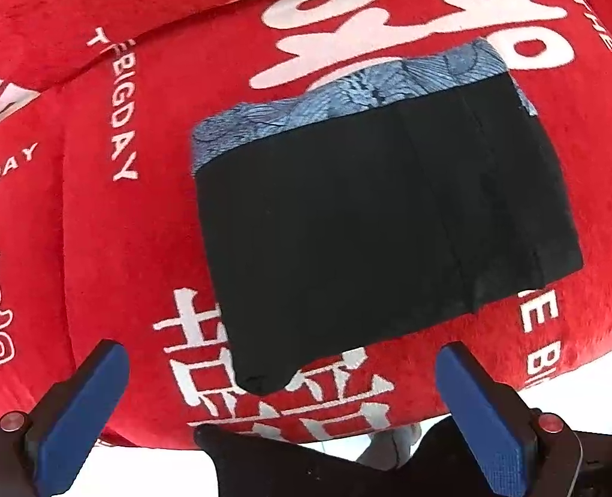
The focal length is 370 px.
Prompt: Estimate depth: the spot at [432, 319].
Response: roughly 25.6 centimetres

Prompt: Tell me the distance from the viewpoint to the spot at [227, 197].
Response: roughly 28.1 centimetres

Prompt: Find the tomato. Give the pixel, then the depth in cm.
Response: not in view

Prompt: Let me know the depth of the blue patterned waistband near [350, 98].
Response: roughly 27.5 centimetres

